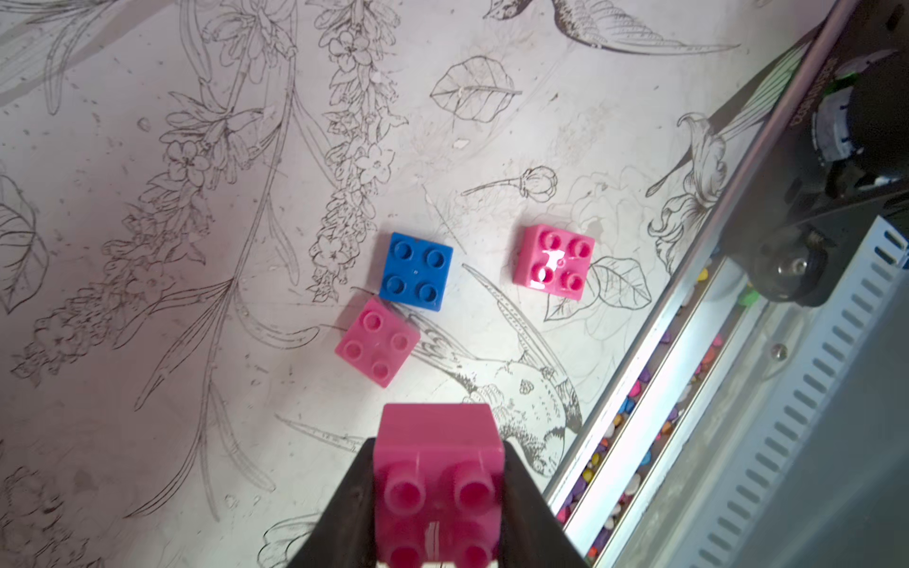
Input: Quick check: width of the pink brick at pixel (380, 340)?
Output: Something like 3.1 centimeters.
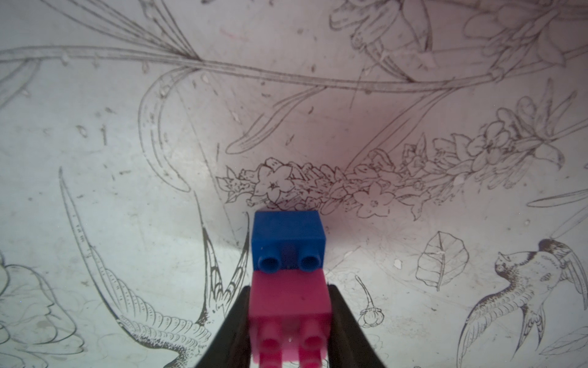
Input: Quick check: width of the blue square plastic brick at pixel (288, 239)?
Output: Something like 3.1 centimeters.
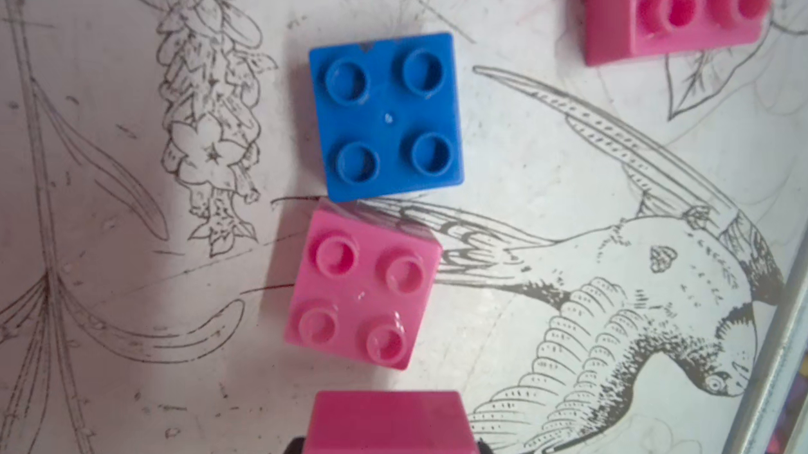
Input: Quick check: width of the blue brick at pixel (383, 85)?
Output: Something like 3.1 centimeters.
